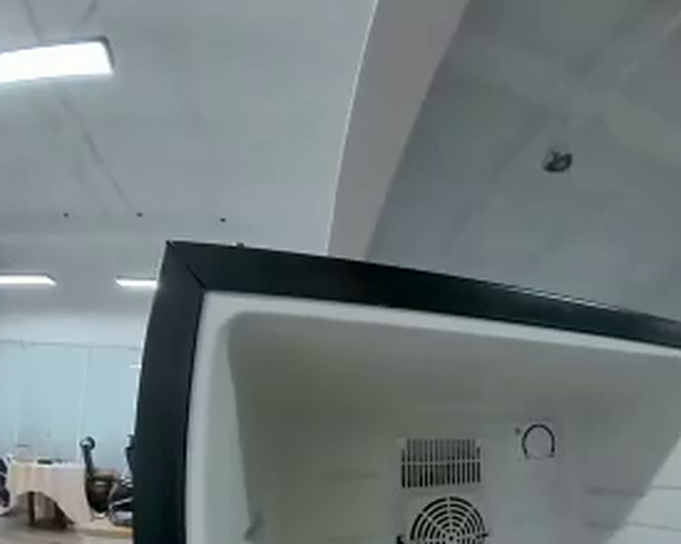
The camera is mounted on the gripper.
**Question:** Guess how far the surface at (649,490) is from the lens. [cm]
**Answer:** 22.1 cm, roughly.

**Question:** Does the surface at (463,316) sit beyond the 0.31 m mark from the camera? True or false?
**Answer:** False

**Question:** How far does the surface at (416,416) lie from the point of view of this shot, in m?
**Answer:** Close to 0.339 m.

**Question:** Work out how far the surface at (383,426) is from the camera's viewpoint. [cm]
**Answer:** 33.3 cm or so.

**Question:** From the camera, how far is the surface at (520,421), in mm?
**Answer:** 348 mm.

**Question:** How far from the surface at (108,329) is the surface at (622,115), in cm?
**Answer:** Approximately 589.7 cm.

